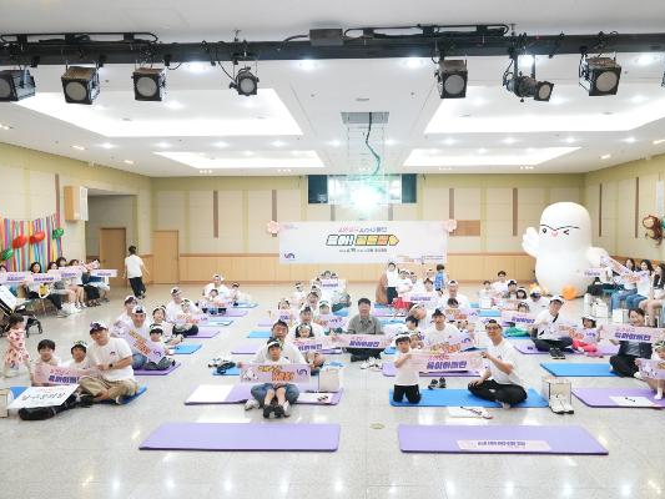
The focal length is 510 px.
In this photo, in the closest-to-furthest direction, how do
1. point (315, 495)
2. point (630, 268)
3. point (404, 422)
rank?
1. point (315, 495)
2. point (404, 422)
3. point (630, 268)

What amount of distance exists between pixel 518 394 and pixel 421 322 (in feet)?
12.0

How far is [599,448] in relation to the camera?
4.97 meters

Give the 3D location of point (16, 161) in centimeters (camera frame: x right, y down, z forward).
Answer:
(-791, -221, 1286)

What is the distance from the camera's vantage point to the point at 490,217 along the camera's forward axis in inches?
774

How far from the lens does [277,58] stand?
5825 mm

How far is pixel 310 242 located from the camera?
685 inches

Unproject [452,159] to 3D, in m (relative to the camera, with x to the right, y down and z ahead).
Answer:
(4.22, -3.18, 17.69)

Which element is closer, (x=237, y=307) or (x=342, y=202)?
(x=237, y=307)

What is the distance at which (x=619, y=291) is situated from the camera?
1286 centimetres

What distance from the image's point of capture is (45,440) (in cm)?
546

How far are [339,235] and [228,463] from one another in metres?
12.6

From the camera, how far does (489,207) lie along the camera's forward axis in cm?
1966

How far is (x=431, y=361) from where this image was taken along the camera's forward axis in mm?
6351

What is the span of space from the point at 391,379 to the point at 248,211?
1390cm

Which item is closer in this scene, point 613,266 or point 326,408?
point 326,408

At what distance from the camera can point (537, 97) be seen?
6.00 meters

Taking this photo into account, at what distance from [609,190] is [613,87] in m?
13.7

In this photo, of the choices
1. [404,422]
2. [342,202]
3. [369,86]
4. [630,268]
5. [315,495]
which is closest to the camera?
[315,495]

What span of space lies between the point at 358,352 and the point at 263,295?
8932mm

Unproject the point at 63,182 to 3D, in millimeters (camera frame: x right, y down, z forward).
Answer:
(-7768, -1925, 14759)

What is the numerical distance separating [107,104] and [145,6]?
5563 mm

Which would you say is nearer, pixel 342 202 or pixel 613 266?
pixel 613 266
